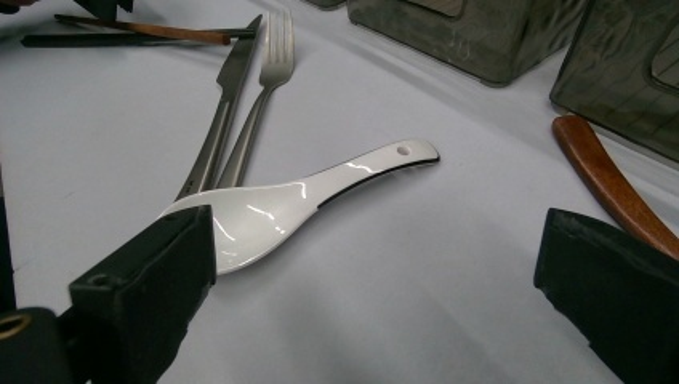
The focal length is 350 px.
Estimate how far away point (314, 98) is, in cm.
22.1
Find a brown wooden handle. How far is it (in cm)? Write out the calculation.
Position in the image: (615, 196)
Edge pixels: (599, 203), (627, 181)
Size in the image = √((627 − 599)² + (203 − 181)²) = 36 px
Actual size ≈ 1.6 cm
Depth = focal length × actual size / size in the image = 350 × 1.6 / 36 = 15.6 cm
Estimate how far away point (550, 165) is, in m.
0.164
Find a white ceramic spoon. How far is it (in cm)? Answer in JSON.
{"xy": [260, 213], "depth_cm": 15.2}
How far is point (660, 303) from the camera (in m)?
0.060
